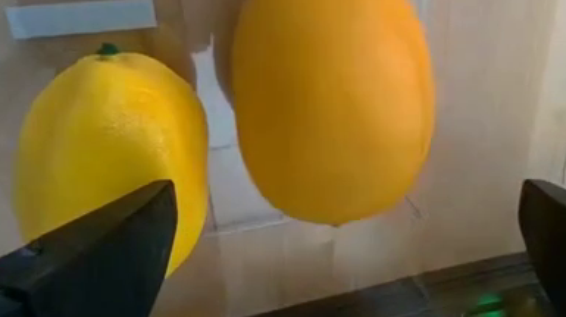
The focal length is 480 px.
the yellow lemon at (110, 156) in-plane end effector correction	5.4 cm left; 1.2 cm up
